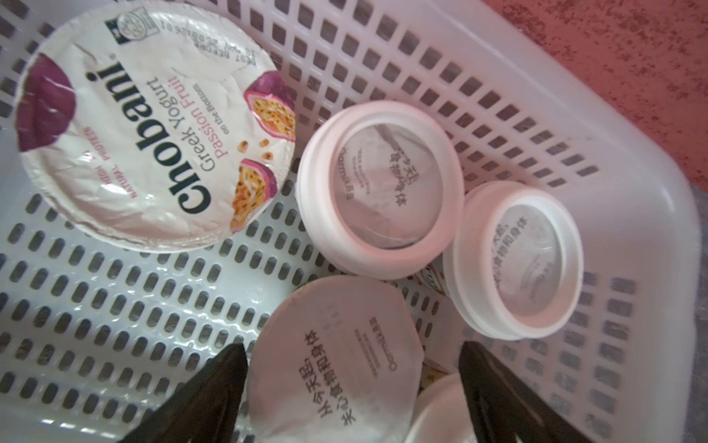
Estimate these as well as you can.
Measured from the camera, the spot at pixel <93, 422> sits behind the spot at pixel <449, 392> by 2.7 centimeters.
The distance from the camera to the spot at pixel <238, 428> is 14.9 centimeters.
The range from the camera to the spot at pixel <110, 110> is 9.5 centimeters.
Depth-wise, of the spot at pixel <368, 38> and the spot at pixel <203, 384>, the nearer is the spot at pixel <203, 384>.
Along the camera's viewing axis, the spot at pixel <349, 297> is 10.0 centimeters out.
